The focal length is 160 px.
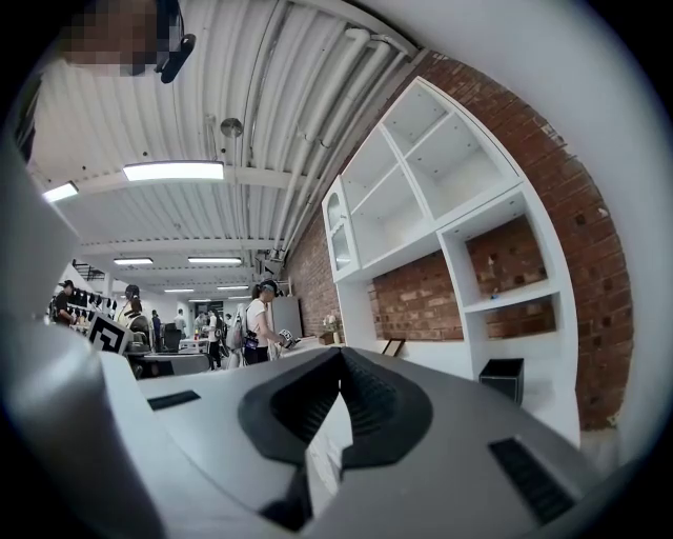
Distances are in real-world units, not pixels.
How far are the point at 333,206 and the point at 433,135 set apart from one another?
71.0cm

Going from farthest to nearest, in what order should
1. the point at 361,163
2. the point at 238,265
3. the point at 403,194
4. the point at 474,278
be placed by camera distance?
the point at 238,265 > the point at 361,163 > the point at 403,194 > the point at 474,278

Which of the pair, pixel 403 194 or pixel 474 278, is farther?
pixel 403 194

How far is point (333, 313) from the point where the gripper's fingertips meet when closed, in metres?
1.671

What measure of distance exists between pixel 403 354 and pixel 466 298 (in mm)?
560

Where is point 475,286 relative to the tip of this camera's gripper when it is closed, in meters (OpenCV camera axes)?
(0.479, 0.004, 0.342)

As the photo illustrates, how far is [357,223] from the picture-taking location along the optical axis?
0.855m

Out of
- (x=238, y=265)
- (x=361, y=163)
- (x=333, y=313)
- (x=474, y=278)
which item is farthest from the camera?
(x=238, y=265)

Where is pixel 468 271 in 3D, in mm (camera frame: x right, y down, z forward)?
(434, 2, 447)

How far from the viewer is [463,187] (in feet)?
1.704

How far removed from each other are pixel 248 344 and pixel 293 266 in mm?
2110

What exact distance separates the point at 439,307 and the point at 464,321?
379mm

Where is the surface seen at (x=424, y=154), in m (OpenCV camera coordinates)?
(0.326, -0.445, 0.486)

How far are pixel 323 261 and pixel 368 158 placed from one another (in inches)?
52.20

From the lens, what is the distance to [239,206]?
7.047ft

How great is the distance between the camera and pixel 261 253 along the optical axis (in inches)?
148.68

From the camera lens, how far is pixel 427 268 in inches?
30.20

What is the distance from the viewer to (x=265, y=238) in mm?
3274

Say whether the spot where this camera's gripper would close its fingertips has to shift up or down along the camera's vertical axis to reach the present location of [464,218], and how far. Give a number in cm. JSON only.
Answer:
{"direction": "up", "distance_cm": 19.6}

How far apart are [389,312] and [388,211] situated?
0.638 metres

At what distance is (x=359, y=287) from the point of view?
3.516 feet

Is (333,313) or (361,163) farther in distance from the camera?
(333,313)

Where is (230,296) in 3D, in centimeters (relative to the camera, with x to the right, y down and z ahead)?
(-312.0, 74.8, 403.7)

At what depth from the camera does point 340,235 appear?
95.0cm

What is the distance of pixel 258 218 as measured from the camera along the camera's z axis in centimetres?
260.7

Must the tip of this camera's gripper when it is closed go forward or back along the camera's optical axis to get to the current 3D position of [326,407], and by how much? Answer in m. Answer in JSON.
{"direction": "back", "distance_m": 0.021}

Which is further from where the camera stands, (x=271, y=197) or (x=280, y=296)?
(x=280, y=296)
